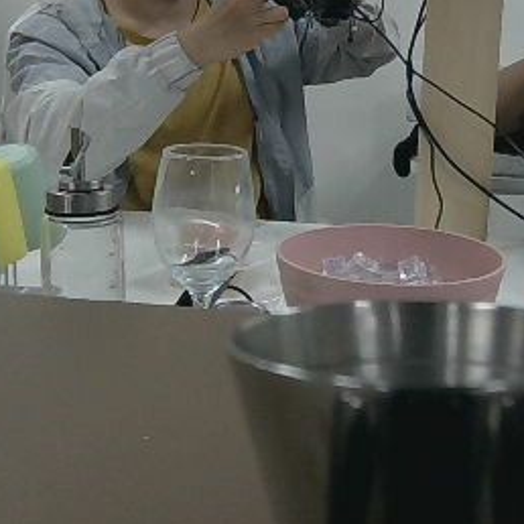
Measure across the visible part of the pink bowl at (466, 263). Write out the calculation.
Actual size ~ 19.9 cm
Edge pixels: (279, 266), (504, 261)
Apparent size = sqrt((504 - 279)**2 + (266 - 261)**2) = 225 px
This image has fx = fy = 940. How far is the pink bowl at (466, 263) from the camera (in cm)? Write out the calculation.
Distance = focal length * actual size / apparent size = 940 * 19.9 / 225 = 83.1 cm
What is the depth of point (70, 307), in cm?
61.4
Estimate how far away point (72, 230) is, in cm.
67.3
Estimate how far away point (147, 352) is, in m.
0.540
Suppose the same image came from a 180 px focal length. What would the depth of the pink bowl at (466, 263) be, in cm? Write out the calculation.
Distance = focal length * actual size / apparent size = 180 * 19.9 / 225 = 15.9 cm
